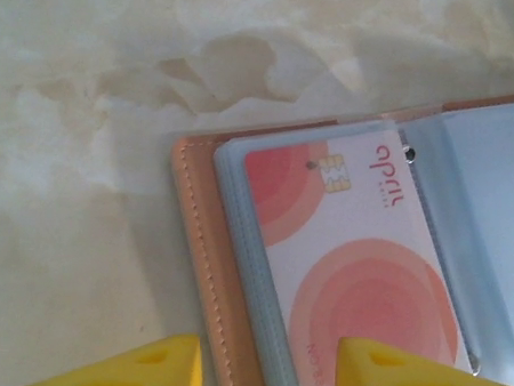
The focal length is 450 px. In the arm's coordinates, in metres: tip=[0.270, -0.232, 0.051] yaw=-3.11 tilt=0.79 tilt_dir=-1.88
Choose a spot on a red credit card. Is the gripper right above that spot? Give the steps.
Red credit card: pixel (359, 259)
Spot straight below the gripper: (232, 349)
Gap right in the picture: about 0.037 m
Gap up in the picture: about 0.026 m
Picture right, in the arm's axes = (cos(yaw), sin(yaw)) = (cos(-3.11), sin(-3.11)) = (-1.000, -0.032)
Picture up, in the arm's axes = (-sin(yaw), cos(yaw)) = (0.032, -1.000)
Move = gap right * picture right + gap up * picture up = 0.037 * (-1.000, -0.032) + 0.026 * (0.032, -1.000) = (-0.036, -0.027) m
Goal = tip + move = (0.270, -0.232) + (-0.036, -0.027) = (0.234, -0.259) m
Distance to move = sqrt((-0.036)^2 + (-0.027)^2) = 0.045 m
Lined up (within 0.02 m)? 0.045 >= 0.02, so no
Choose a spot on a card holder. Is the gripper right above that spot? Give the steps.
Card holder: pixel (224, 259)
Spot straight below the gripper: (232, 349)
Gap right in the picture: about -0.003 m
Gap up in the picture: about 0.024 m
Picture right, in the arm's axes = (cos(yaw), sin(yaw)) = (cos(-3.11), sin(-3.11)) = (-1.000, -0.032)
Picture up, in the arm's axes = (-sin(yaw), cos(yaw)) = (0.032, -1.000)
Move = gap right * picture right + gap up * picture up = -0.003 * (-1.000, -0.032) + 0.024 * (0.032, -1.000) = (0.004, -0.024) m
Goal = tip + move = (0.270, -0.232) + (0.004, -0.024) = (0.274, -0.256) m
Distance to move = sqrt(0.004^2 + (-0.024)^2) = 0.024 m
Lined up (within 0.02 m)? 0.024 >= 0.02, so no
